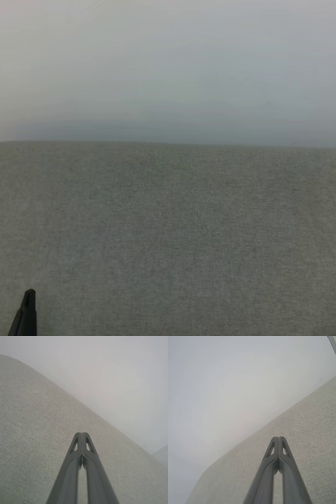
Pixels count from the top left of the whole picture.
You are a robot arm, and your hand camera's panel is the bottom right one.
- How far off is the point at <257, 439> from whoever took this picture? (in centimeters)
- The depth is 41.7 centimeters.
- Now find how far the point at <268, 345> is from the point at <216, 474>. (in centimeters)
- It's about 57.8 centimeters.
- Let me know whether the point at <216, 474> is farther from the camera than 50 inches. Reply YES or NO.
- NO
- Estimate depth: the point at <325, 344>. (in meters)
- Roughly 0.466 meters from the viewpoint.
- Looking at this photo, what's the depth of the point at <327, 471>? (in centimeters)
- Roughly 15.5 centimeters.
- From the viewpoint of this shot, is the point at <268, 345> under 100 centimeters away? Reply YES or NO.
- YES
